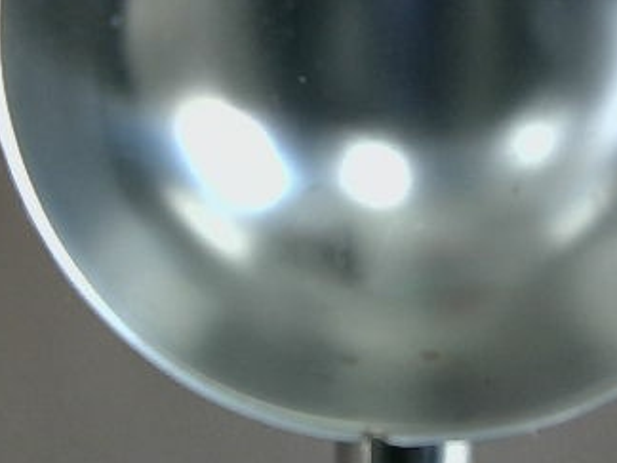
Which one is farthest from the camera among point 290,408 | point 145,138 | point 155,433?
point 155,433

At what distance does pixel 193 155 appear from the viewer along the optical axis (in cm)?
11.7

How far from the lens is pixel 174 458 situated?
0.260 metres

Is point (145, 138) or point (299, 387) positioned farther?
point (145, 138)

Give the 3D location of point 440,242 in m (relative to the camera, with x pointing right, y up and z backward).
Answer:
(0.017, -0.001, -0.113)

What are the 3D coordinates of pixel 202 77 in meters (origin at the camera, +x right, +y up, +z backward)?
(-0.015, 0.021, -0.120)

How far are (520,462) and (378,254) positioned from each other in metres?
0.182

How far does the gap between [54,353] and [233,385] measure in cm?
15.5

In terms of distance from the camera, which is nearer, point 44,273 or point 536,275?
point 536,275

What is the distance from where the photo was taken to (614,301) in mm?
111

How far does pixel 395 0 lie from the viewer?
0.410ft

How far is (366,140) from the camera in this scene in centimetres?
12.1

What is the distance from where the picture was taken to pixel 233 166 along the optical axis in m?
0.117

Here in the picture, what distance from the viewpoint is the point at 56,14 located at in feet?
0.378

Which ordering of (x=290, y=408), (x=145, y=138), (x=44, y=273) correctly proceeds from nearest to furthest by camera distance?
(x=290, y=408) < (x=145, y=138) < (x=44, y=273)

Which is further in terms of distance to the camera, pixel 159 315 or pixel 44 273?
pixel 44 273

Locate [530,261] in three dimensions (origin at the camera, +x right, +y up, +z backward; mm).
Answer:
(28, -4, -112)

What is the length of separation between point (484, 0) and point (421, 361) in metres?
0.056

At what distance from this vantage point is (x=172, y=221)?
11.3 cm

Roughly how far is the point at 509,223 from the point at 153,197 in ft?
0.152

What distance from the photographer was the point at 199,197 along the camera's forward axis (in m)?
0.115
